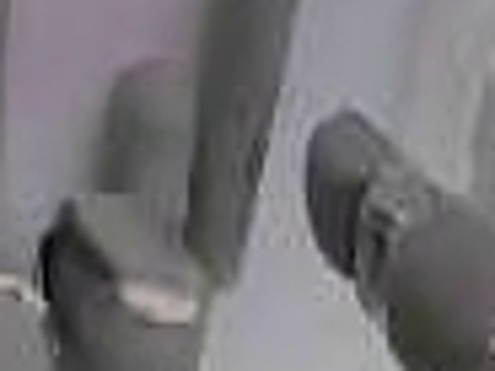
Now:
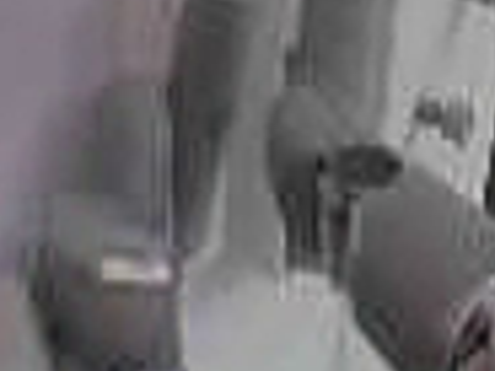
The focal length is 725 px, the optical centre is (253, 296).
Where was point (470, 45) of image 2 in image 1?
out of view
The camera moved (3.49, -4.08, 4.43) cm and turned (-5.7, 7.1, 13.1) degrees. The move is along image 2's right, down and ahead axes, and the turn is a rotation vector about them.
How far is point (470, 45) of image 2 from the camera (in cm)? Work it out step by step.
Match in image 1: out of view, so can't triangulate
Estimated depth ≈ 29.2 cm
